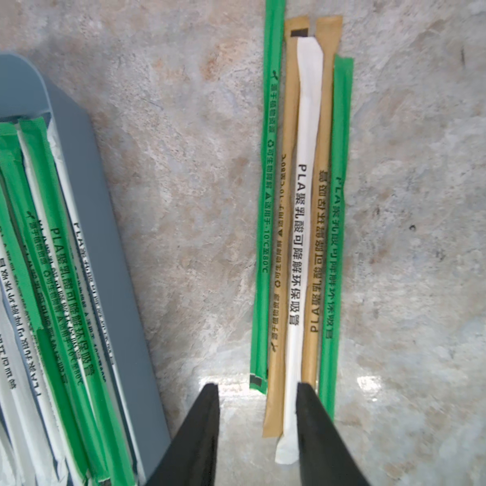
the blue-grey storage box @ [0, 86] offset from fingertips = Left by 15.6cm, up by 9.3cm, forward by 11.4cm.
the green straw @ [343, 63] left-right offset from the fingertips = Right by 4.3cm.
the green straw @ [343, 63] forward distance from tips along the gripper's axis = 12.8cm.
